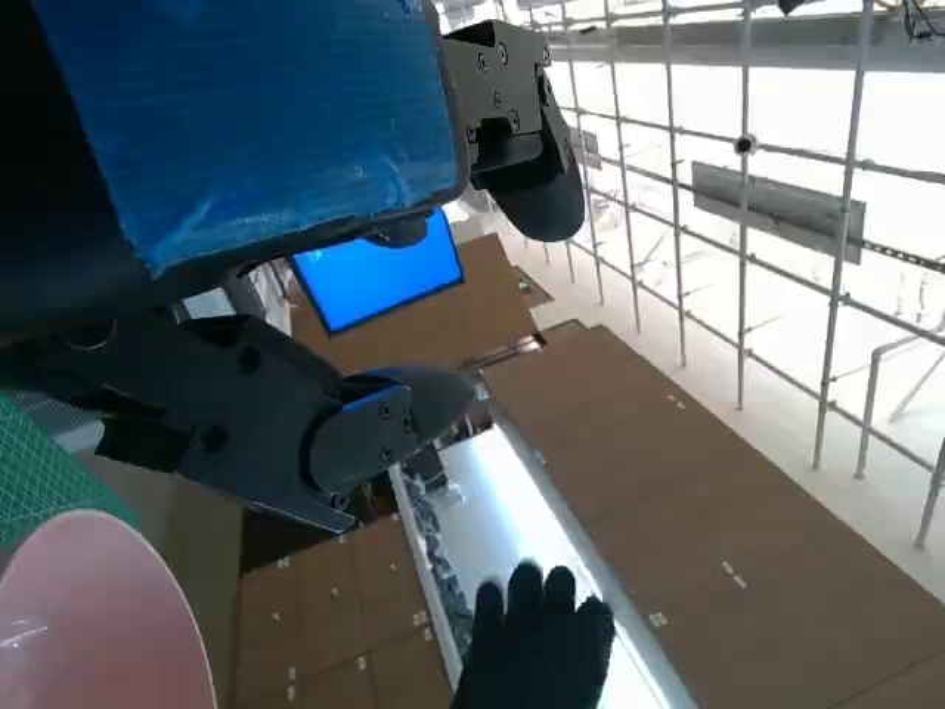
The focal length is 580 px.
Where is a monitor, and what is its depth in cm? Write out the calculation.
Pixel: (359, 279)
Opposite edges: (308, 296), (455, 249)
Size in pixels = √((455 − 308)² + (296 − 249)²) = 154 px
Real size ≈ 36.8 cm
Distance from the camera = focal length × real size ÷ size in pixels = 580 × 36.8 ÷ 154 = 138.6 cm
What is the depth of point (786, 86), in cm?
275.8
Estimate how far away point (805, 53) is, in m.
2.538
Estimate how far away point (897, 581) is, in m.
2.145
